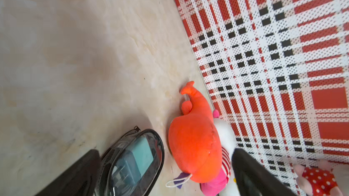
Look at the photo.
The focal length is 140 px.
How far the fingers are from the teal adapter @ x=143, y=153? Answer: I estimate 12.4cm.
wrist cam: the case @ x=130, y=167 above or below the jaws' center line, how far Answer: Target offset 9.2cm down.
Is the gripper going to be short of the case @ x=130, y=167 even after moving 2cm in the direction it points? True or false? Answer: true
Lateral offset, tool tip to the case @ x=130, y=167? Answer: Approximately 4.5cm left.
